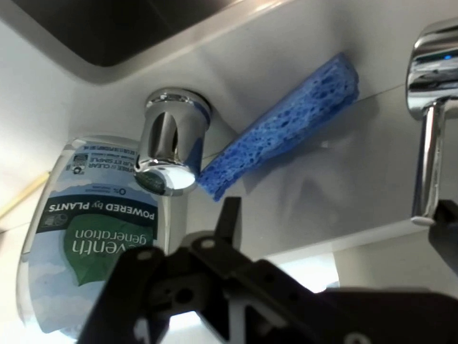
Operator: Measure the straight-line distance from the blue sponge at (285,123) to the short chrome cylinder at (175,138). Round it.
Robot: about 8 centimeters
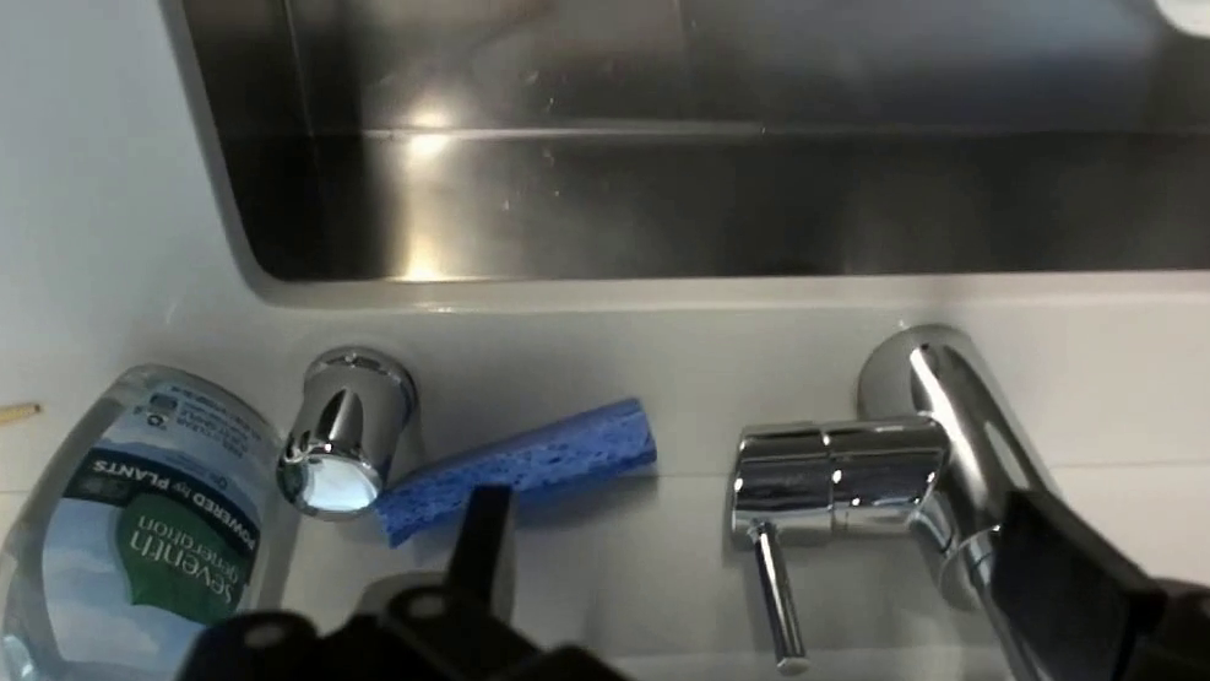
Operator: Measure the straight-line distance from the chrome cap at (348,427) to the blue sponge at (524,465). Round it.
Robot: about 7 centimeters
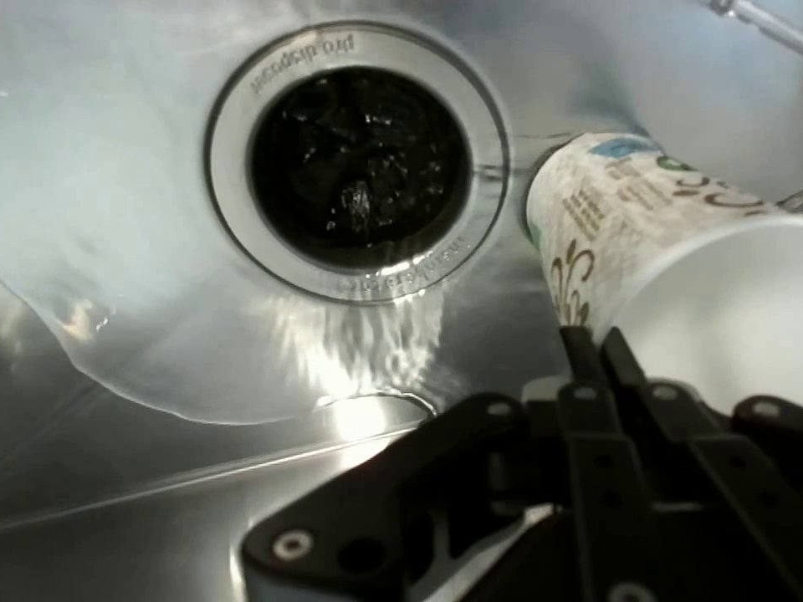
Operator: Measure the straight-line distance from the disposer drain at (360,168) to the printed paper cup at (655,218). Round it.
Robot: about 14 centimeters
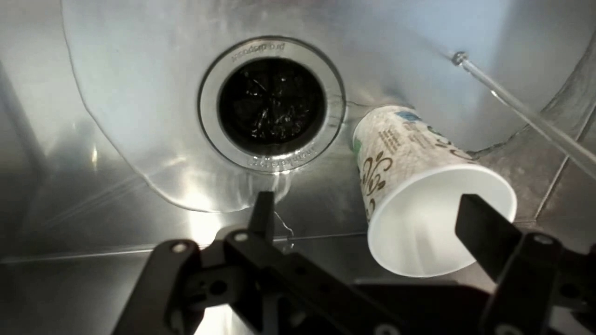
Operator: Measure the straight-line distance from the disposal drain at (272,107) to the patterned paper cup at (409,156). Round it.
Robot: about 13 centimeters
